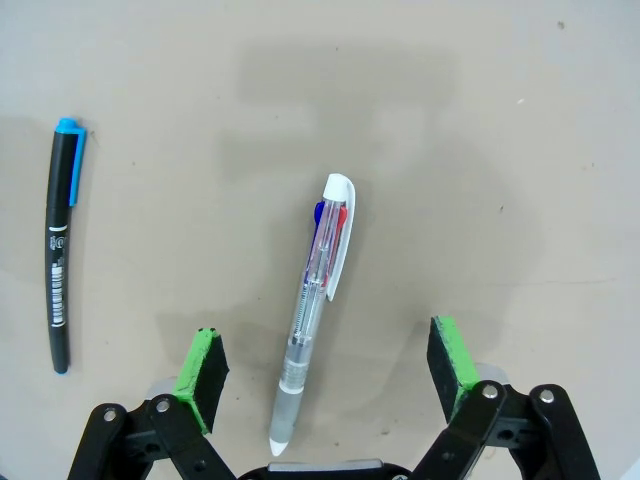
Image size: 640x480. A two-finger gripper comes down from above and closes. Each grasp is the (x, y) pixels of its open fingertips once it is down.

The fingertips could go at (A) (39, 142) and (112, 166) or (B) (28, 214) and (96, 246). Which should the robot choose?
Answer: B

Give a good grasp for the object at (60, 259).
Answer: [[35, 252], [85, 275]]

